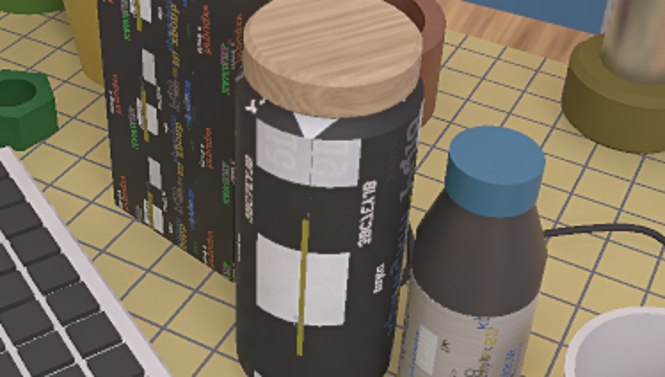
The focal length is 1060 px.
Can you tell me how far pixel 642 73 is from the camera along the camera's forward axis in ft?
1.709

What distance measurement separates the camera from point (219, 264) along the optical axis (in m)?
0.451

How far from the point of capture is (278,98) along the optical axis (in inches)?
12.55

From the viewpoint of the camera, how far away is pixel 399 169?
34.0 centimetres

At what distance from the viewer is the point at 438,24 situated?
1.752ft

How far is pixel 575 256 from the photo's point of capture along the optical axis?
18.76 inches

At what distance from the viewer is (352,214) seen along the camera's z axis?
1.115ft

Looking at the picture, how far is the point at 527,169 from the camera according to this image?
1.063 ft

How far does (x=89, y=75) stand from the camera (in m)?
0.562
